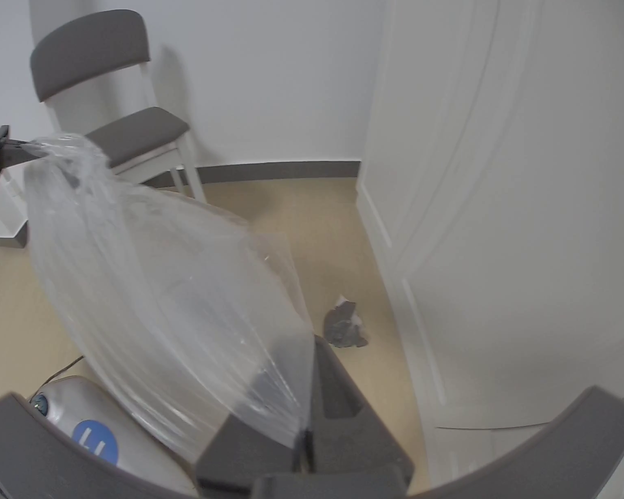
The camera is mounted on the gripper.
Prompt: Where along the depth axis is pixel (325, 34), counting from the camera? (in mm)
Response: 500 millimeters

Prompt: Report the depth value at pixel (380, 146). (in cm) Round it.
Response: 57 centimeters

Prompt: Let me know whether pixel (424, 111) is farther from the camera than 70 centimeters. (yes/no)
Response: No

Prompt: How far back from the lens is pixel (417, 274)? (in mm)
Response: 449 millimeters

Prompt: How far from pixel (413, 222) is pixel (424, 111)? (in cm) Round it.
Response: 24 centimeters

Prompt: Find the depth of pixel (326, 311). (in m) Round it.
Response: 0.60 meters

